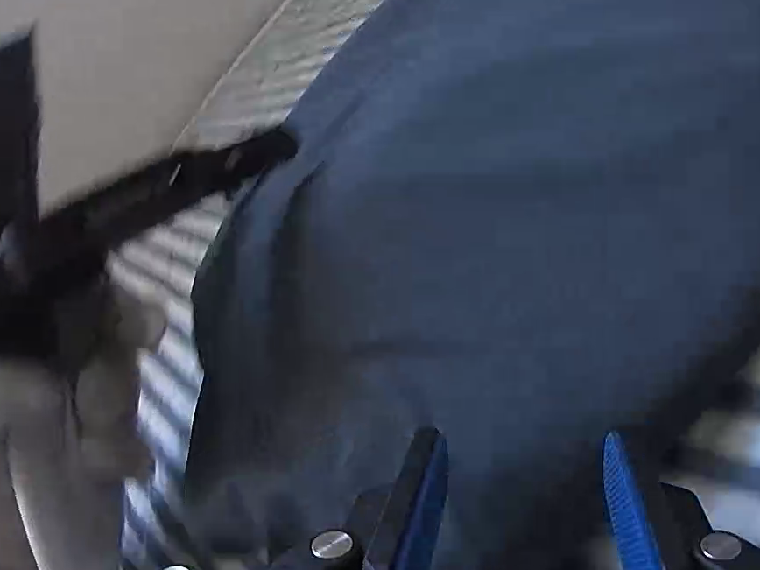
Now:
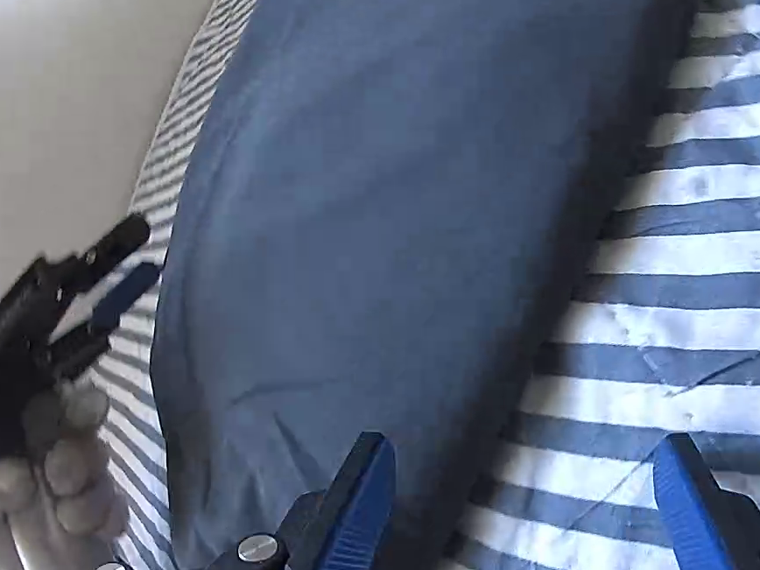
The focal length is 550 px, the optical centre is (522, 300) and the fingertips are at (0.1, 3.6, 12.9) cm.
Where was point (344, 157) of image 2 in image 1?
[520, 135]
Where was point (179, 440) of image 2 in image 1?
[238, 370]
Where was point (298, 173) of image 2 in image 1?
[459, 136]
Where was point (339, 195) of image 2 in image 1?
[513, 171]
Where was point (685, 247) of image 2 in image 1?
out of view
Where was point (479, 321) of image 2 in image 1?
[670, 342]
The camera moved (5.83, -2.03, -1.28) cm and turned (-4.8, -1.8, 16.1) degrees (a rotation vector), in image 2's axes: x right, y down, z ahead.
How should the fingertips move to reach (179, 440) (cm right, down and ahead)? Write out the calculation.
In image 1: (238, 370)
Lens distortion: too large to triangulate
Estimated depth ~ 22.6 cm
Right of the camera ~ -17.0 cm
Down from the camera ~ 6.9 cm
From the fingertips = (right, down, depth) - fingertips = (-17.0, 6.9, 22.6) - (0.1, 3.6, 12.9) = (-17.1, 3.3, 9.7) cm
Is that point where the fingertips would close? no
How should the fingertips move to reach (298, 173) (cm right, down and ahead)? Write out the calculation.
In image 1: (459, 136)
Lens distortion: too large to triangulate
Estimated depth ~ 20.9 cm
Right of the camera ~ -9.3 cm
Down from the camera ~ -5.2 cm
From the fingertips = (right, down, depth) - fingertips = (-9.3, -5.2, 20.9) - (0.1, 3.6, 12.9) = (-9.4, -8.8, 8.0) cm
Is that point where the fingertips would close? no
